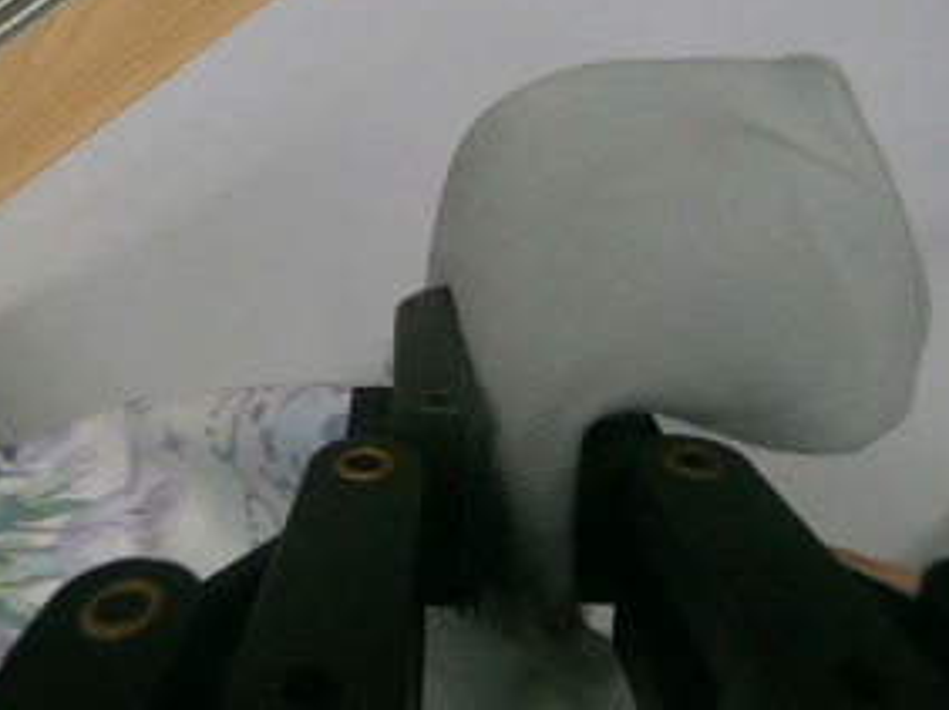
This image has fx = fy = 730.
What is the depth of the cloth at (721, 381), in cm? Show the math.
Actual size ≈ 5.6 cm
Endpoints: (480, 384), (914, 379)
Size in the image = √((914 − 480)² + (384 − 379)²) = 434 px
Depth = focal length × actual size ÷ size in the image = 730 × 5.6 ÷ 434 = 9.4 cm
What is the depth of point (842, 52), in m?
0.364
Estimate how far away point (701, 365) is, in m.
0.088
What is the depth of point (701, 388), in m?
0.090
